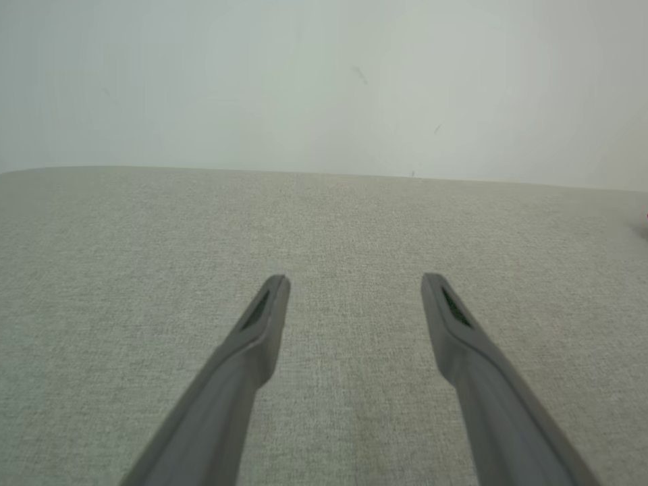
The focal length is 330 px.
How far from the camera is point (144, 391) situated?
16.1 cm

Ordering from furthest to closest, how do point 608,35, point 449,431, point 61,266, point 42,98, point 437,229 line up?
point 42,98, point 608,35, point 437,229, point 61,266, point 449,431

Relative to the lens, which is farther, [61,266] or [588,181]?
[588,181]

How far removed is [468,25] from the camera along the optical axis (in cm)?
46.3

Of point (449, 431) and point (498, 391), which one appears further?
point (449, 431)

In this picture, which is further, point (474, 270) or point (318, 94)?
point (318, 94)

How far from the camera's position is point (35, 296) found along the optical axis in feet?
0.69

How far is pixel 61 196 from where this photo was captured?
325 mm

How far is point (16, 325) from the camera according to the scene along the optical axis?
191mm

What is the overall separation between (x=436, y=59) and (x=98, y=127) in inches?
22.81

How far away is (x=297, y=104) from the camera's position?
537 mm

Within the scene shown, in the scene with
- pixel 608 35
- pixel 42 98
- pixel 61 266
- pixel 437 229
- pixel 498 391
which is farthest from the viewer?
pixel 42 98

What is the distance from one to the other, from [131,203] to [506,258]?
12.93 inches

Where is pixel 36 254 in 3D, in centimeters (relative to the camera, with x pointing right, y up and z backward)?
(-20.4, -0.8, -24.3)

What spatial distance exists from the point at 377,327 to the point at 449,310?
11.7 cm

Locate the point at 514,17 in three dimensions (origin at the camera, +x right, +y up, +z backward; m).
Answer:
(0.276, 0.329, -0.451)

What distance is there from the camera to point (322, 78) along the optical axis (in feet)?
1.70

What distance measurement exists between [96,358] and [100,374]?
1.1 cm

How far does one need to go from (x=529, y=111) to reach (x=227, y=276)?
0.56m

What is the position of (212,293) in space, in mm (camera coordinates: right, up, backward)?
(-69, -32, -213)

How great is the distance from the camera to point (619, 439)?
15.0 centimetres

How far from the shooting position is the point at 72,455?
5.51 inches

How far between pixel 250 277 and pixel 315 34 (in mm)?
420
